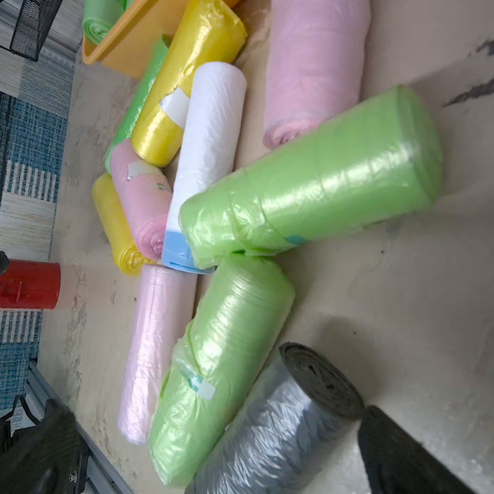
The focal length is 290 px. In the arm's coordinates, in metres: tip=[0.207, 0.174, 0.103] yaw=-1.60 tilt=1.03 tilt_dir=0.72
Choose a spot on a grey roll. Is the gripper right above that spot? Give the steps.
Grey roll: pixel (300, 410)
Spot straight below the gripper: (312, 397)
Offset right in the image: about -0.005 m
Offset up in the image: about -0.005 m
Image right, in the arm's axes = (cos(yaw), sin(yaw)) = (cos(-1.60), sin(-1.60)) = (-0.029, -1.000)
Image up, in the arm's axes = (-sin(yaw), cos(yaw)) = (1.000, -0.029)
Move = offset right * image right + offset up * image up = -0.005 * (-0.029, -1.000) + (-0.005) * (1.000, -0.029) = (-0.005, 0.005) m
New position = tip + move = (0.207, 0.174) + (-0.005, 0.005) = (0.202, 0.179) m
Length of the move = sqrt((-0.005)^2 + 0.005^2) = 0.007 m
Lined up (within 0.02 m)? 0.007 < 0.02, so yes
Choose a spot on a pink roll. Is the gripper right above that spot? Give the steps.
Pink roll: pixel (318, 31)
Spot straight below the gripper: (312, 397)
Offset right in the image: about 0.020 m
Offset up in the image: about 0.165 m
Image right, in the arm's axes = (cos(yaw), sin(yaw)) = (cos(-1.60), sin(-1.60)) = (-0.029, -1.000)
Image up, in the arm's axes = (-sin(yaw), cos(yaw)) = (1.000, -0.029)
Move = offset right * image right + offset up * image up = 0.020 * (-0.029, -1.000) + 0.165 * (1.000, -0.029) = (0.164, -0.025) m
New position = tip + move = (0.207, 0.174) + (0.164, -0.025) = (0.371, 0.149) m
Length of the move = sqrt(0.164^2 + (-0.025)^2) = 0.166 m
Lined up (within 0.02 m)? 0.166 >= 0.02, so no
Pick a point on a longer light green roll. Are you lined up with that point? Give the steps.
Longer light green roll: pixel (358, 174)
Spot straight below the gripper: (312, 397)
Offset right in the image: about 0.032 m
Offset up in the image: about 0.087 m
Image right, in the arm's axes = (cos(yaw), sin(yaw)) = (cos(-1.60), sin(-1.60)) = (-0.029, -1.000)
Image up, in the arm's axes = (-sin(yaw), cos(yaw)) = (1.000, -0.029)
Move = offset right * image right + offset up * image up = 0.032 * (-0.029, -1.000) + 0.087 * (1.000, -0.029) = (0.086, -0.035) m
New position = tip + move = (0.207, 0.174) + (0.086, -0.035) = (0.293, 0.139) m
Length of the move = sqrt(0.086^2 + (-0.035)^2) = 0.093 m
Lined up (within 0.02 m)? 0.093 >= 0.02, so no
